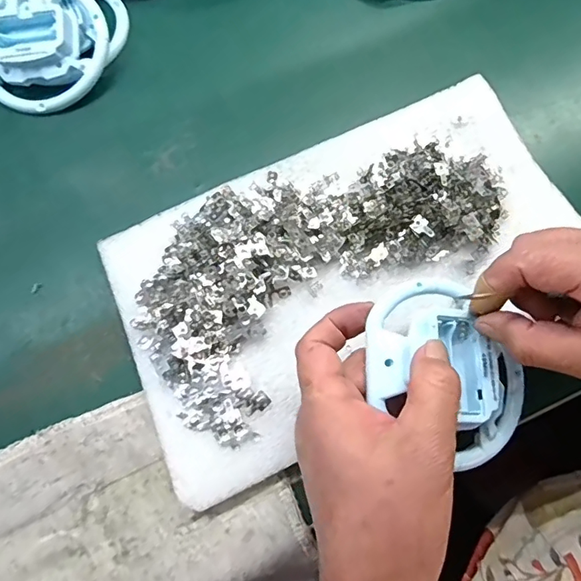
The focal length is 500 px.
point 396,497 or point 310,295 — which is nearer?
point 396,497

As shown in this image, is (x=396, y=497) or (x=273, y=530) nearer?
(x=396, y=497)

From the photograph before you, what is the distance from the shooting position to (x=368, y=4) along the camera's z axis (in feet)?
1.341

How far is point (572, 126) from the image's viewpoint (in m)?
0.353

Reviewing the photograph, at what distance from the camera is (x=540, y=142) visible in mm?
350

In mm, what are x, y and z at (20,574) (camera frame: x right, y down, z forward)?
(-147, 156, 305)

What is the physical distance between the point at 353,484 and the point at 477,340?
0.108 m

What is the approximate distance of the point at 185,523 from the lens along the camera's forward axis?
300mm

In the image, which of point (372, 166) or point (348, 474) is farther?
point (372, 166)

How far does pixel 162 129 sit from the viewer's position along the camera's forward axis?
387 mm

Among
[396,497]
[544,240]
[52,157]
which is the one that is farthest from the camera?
[52,157]

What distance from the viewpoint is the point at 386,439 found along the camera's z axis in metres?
0.219

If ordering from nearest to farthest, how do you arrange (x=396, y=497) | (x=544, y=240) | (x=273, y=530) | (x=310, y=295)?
1. (x=396, y=497)
2. (x=544, y=240)
3. (x=273, y=530)
4. (x=310, y=295)

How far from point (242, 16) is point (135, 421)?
334 mm

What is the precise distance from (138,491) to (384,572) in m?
0.165

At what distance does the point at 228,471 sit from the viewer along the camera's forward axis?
11.54 inches

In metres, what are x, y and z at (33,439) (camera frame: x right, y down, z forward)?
(-0.152, 0.088, 0.326)

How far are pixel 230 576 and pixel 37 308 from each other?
0.693ft

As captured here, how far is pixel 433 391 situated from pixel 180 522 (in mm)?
171

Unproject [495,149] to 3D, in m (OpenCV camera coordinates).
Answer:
(0.150, -0.103, 0.342)

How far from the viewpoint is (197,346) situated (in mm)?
307

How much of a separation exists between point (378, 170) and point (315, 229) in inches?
2.53

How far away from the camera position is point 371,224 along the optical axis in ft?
1.066
